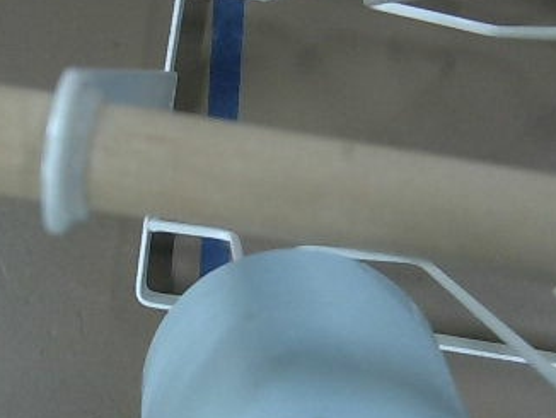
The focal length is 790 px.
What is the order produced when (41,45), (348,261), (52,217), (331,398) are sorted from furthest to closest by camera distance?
1. (41,45)
2. (348,261)
3. (331,398)
4. (52,217)

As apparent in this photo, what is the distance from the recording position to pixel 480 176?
95mm

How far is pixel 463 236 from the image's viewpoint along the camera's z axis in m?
0.094

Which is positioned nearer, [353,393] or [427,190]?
[427,190]

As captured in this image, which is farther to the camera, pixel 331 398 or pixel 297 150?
pixel 331 398

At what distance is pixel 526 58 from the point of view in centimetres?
26.6

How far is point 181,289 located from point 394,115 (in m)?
0.093

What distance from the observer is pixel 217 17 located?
0.847 ft

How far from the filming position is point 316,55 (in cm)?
26.1

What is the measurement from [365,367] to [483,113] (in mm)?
156

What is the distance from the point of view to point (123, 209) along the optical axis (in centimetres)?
9.3

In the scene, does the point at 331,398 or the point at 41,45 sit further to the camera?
the point at 41,45

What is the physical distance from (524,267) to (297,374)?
0.152 feet

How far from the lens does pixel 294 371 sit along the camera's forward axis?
0.130m

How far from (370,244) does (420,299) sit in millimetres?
186

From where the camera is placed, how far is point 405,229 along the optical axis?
9.4 cm

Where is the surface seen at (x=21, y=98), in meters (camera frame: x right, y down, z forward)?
(-0.030, -0.013, 0.091)

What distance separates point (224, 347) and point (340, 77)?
137 mm

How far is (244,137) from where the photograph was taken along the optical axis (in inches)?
3.67

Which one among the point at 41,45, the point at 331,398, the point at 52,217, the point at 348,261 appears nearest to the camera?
the point at 52,217

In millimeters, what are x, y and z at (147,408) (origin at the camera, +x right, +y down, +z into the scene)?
(-28, 43, 168)

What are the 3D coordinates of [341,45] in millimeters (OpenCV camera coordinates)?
(21, -53, 261)

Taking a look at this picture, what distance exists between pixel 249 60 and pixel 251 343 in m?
0.137
